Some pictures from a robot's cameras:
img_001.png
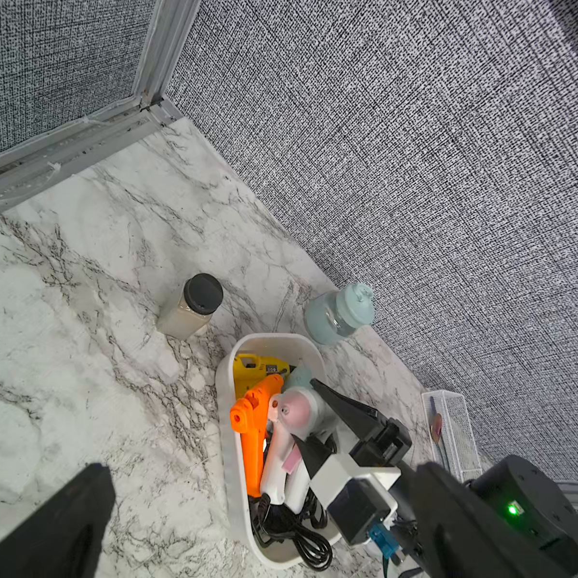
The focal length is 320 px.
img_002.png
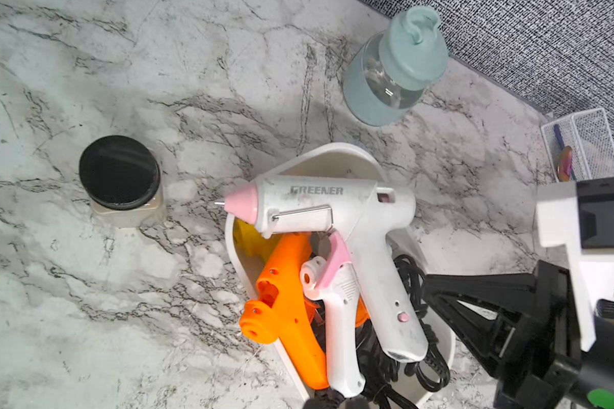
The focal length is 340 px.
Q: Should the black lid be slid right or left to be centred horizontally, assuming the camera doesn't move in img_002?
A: Right.
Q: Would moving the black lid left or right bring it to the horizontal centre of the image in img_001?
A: Right.
